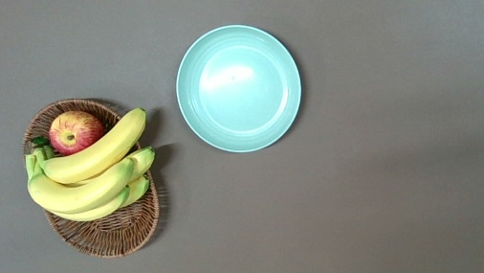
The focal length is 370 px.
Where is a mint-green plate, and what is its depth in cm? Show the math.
Pixel: (239, 88)
Edge pixels: (239, 25), (239, 152)
Size in pixels = 152 - 25 = 127 px
Physical size ≈ 19.9 cm
Distance from the camera = focal length * physical size / size in pixels = 370 * 19.9 / 127 = 58.0 cm
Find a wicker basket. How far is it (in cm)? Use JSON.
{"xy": [113, 229], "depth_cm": 66.3}
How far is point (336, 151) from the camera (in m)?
0.63
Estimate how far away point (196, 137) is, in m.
0.63
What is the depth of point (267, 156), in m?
0.63
